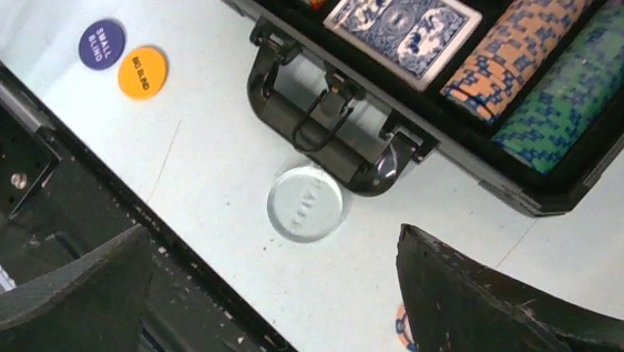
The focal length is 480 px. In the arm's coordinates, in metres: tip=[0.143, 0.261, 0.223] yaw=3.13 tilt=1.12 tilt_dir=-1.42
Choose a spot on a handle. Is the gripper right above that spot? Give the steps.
Handle: at (367, 177)
Where the gripper would land: (364, 262)
Gap right in the image ~ 0.008 m
Gap up in the image ~ 0.057 m
Image right, in the arm's axes = (cos(yaw), sin(yaw)) = (cos(3.13), sin(3.13)) = (-1.000, 0.012)
Image up, in the arm's axes = (-sin(yaw), cos(yaw)) = (-0.012, -1.000)
Move = gap right * image right + gap up * image up = 0.008 * (-1.000, 0.012) + 0.057 * (-0.012, -1.000) = (-0.009, -0.057) m
New position = tip + move = (0.143, 0.261) + (-0.009, -0.057) = (0.134, 0.204) m
Length of the move = sqrt((-0.009)**2 + (-0.057)**2) = 0.058 m
Lined up (within 0.02 m)? 0.058 >= 0.02, so no
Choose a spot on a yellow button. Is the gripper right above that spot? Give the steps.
Yellow button: at (142, 71)
Where the gripper would land: (364, 262)
Gap right in the image ~ -0.185 m
Gap up in the image ~ 0.167 m
Image right, in the arm's axes = (cos(yaw), sin(yaw)) = (cos(3.13), sin(3.13)) = (-1.000, 0.012)
Image up, in the arm's axes = (-sin(yaw), cos(yaw)) = (-0.012, -1.000)
Move = gap right * image right + gap up * image up = -0.185 * (-1.000, 0.012) + 0.167 * (-0.012, -1.000) = (0.183, -0.169) m
New position = tip + move = (0.143, 0.261) + (0.183, -0.169) = (0.326, 0.092) m
Length of the move = sqrt(0.183**2 + (-0.169)**2) = 0.249 m
Lined up (within 0.02 m)? 0.249 >= 0.02, so no
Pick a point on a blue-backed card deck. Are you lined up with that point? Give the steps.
Blue-backed card deck: at (403, 21)
Where the gripper would land: (364, 262)
Gap right in the image ~ 0.039 m
Gap up in the image ~ 0.166 m
Image right, in the arm's axes = (cos(yaw), sin(yaw)) = (cos(3.13), sin(3.13)) = (-1.000, 0.012)
Image up, in the arm's axes = (-sin(yaw), cos(yaw)) = (-0.012, -1.000)
Move = gap right * image right + gap up * image up = 0.039 * (-1.000, 0.012) + 0.166 * (-0.012, -1.000) = (-0.041, -0.166) m
New position = tip + move = (0.143, 0.261) + (-0.041, -0.166) = (0.102, 0.095) m
Length of the move = sqrt((-0.041)**2 + (-0.166)**2) = 0.171 m
Lined up (within 0.02 m)? 0.171 >= 0.02, so no
